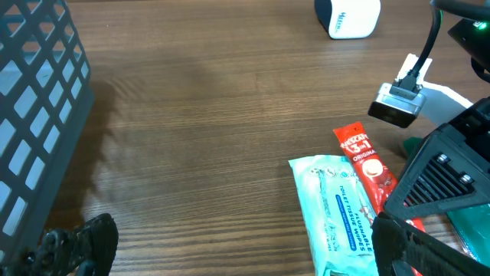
the mint wipes packet at (x=338, y=211) horizontal side vs hand ... right
the red stick packet at (x=378, y=179) distance along gripper axis ... 11.4 cm
the mint wipes packet at (x=338, y=211) depth estimate ... 20.9 cm
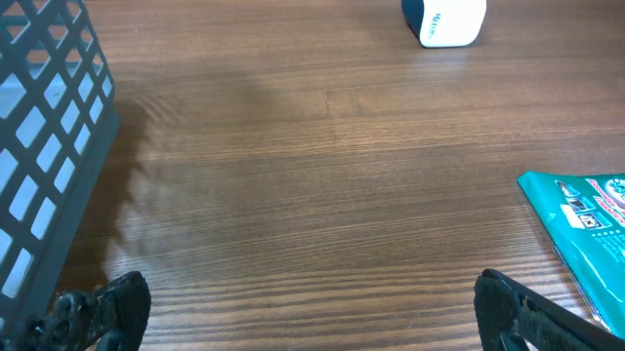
the green packet horizontal side vs hand ... right
the green packet distance along gripper axis ... 15.7 cm
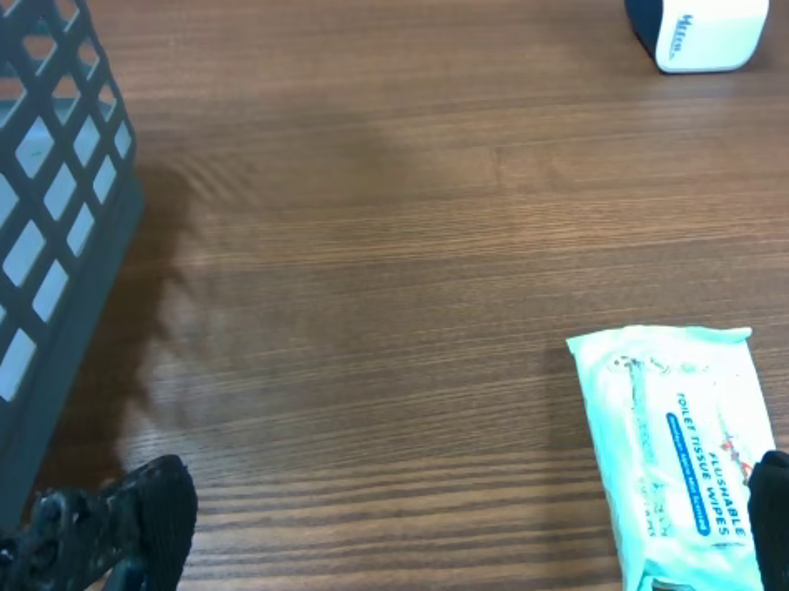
the pale green packet horizontal side vs hand ... right
the pale green packet distance along gripper axis ... 10.3 cm
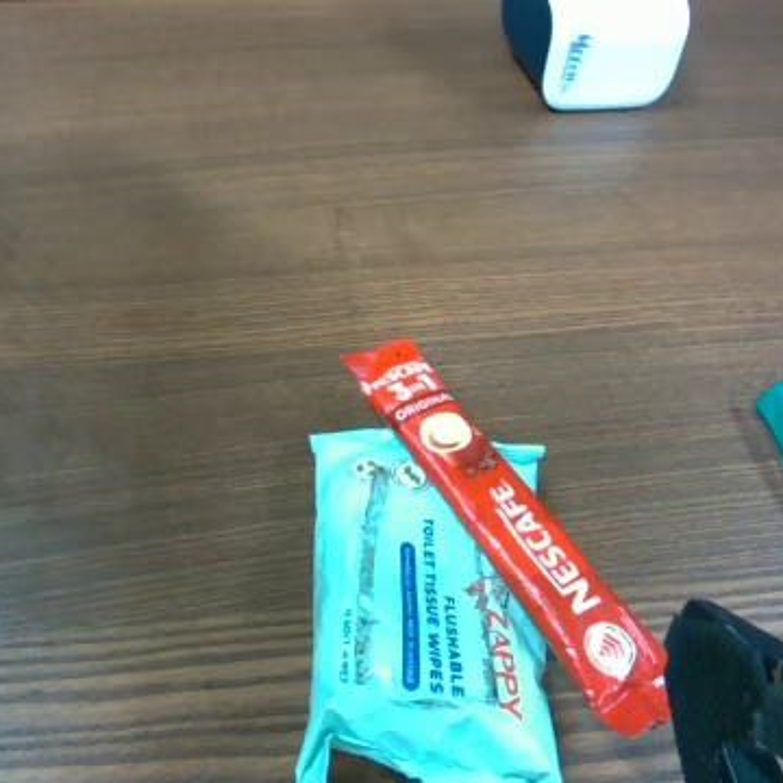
the mint wipes packet at (x=427, y=699) horizontal side vs hand ... right
the red stick packet at (x=612, y=653) distance along gripper axis ... 7.5 cm
